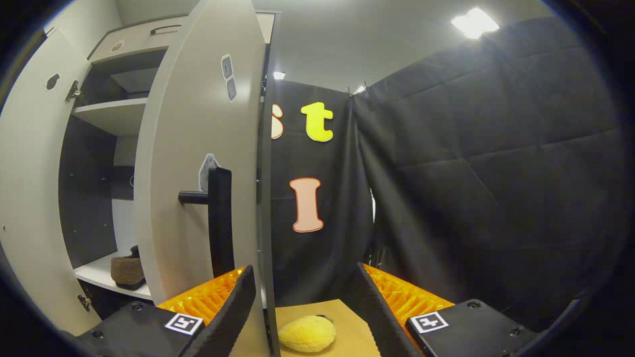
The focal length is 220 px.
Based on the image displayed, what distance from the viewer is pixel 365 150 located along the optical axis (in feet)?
4.025

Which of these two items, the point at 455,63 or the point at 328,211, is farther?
the point at 328,211

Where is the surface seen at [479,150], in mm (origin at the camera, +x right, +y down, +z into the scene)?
(592, -113, 610)

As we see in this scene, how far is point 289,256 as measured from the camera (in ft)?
3.579

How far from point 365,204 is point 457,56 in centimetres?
99.8

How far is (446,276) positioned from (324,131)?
108.5cm

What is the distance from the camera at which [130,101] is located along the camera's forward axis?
30.5 centimetres

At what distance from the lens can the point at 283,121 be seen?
1.173m

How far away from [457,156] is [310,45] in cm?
129.7

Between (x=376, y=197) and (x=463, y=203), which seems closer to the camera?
(x=463, y=203)

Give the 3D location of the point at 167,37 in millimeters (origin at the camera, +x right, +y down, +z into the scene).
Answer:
(-360, -398, 315)

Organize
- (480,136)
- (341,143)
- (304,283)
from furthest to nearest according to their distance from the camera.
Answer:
(341,143), (304,283), (480,136)

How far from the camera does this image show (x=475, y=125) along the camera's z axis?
2.034 feet

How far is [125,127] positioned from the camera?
0.411 meters

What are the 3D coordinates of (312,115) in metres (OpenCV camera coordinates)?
(-0.029, -0.435, 1.249)

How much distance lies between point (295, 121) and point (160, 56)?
0.897 m

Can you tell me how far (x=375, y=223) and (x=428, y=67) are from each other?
97.5cm

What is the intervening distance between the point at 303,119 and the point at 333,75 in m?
0.454

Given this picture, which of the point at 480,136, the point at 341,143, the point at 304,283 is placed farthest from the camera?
the point at 341,143

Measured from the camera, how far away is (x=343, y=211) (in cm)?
121.7

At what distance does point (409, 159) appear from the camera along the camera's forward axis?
94.0cm

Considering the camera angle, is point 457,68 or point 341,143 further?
point 341,143

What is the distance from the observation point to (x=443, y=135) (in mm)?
762
